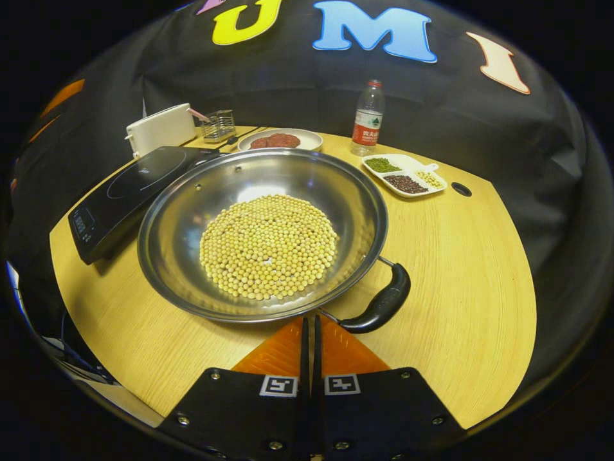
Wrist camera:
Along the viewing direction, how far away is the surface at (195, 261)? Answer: 21.0 centimetres
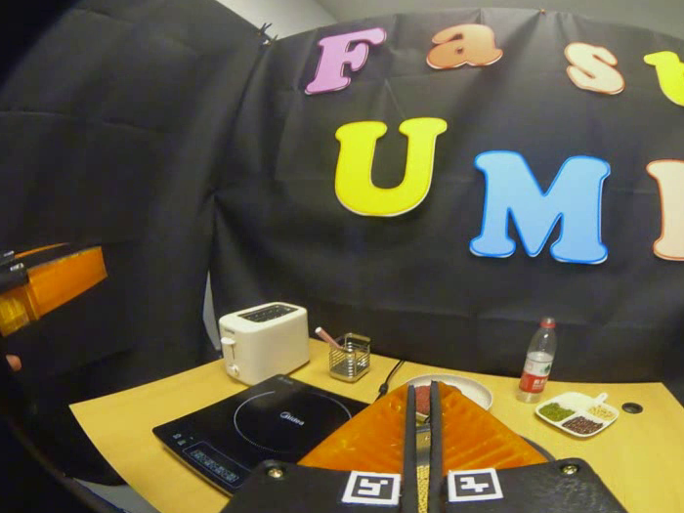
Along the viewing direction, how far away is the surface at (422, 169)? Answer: 79.0 centimetres
